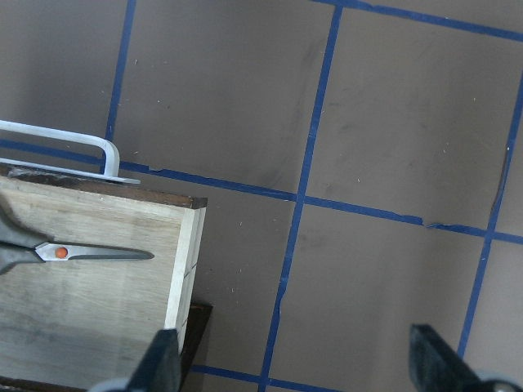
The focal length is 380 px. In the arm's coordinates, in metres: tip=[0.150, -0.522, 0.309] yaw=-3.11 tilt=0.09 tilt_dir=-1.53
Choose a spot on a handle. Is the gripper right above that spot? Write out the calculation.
Handle: pixel (11, 255)
Going straight down, the gripper lands at: (275, 239)
Offset right in the image ≈ -0.242 m
Offset up in the image ≈ 0.008 m, ignoring height (the point only appears below the landing spot because of the viewpoint)
Image right, in the arm's axes = (cos(yaw), sin(yaw)) = (cos(-3.11), sin(-3.11)) = (-1.000, -0.032)
Image up, in the arm's axes = (-sin(yaw), cos(yaw)) = (0.032, -1.000)
Move = offset right · image right + offset up · image up = -0.242 · (-1.000, -0.032) + 0.008 · (0.032, -1.000) = (0.242, 0.000) m
Target = tip + move = (0.150, -0.522) + (0.242, 0.000) = (0.392, -0.522) m
Distance to move = √(0.242² + 0.000²) = 0.242 m
Lined up (within 0.02 m)? 0.242 ≥ 0.02, so no
